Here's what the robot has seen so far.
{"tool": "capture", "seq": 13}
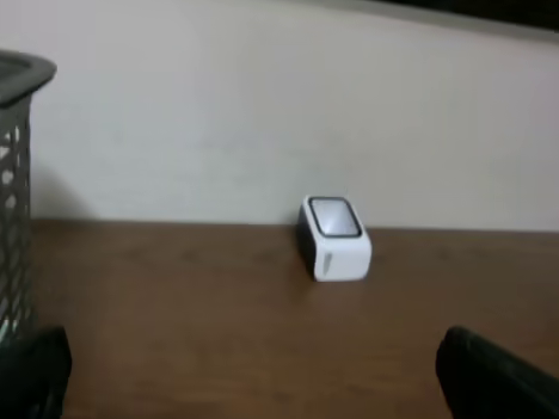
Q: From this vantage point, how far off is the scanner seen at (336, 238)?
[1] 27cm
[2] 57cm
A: 2
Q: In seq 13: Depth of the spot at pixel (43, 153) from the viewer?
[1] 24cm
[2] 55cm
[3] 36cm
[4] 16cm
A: 2
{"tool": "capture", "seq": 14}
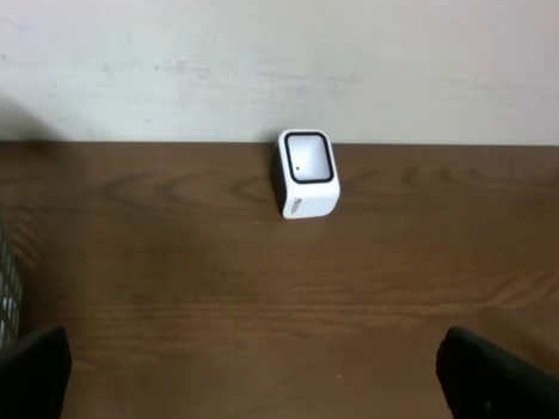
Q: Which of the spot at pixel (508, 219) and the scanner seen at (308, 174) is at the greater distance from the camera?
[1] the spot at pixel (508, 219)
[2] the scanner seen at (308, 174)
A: 1
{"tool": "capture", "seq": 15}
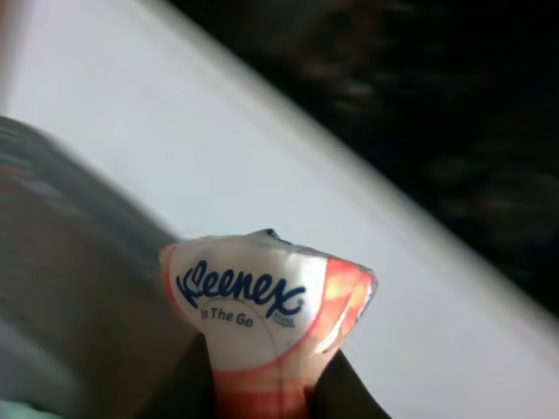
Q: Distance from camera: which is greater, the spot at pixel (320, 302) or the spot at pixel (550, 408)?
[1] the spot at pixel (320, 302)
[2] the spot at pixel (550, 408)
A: 2
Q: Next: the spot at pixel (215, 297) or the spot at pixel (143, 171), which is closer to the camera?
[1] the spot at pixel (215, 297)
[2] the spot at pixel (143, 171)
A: 1
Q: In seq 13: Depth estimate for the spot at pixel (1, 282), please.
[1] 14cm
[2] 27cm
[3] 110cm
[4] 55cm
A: 2
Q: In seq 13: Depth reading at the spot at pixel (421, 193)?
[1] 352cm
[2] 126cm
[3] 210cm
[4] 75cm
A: 4
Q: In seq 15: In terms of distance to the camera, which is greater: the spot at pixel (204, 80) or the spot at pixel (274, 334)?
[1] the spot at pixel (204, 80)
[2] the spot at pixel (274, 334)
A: 1
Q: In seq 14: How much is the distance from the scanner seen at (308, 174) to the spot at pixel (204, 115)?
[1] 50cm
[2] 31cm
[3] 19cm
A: 3
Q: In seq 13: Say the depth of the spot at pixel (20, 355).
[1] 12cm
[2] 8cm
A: 2
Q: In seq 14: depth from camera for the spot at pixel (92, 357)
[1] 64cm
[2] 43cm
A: 2
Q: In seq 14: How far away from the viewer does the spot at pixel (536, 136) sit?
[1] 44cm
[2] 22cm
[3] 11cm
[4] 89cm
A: 4
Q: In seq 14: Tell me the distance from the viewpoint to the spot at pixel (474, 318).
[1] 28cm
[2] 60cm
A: 2
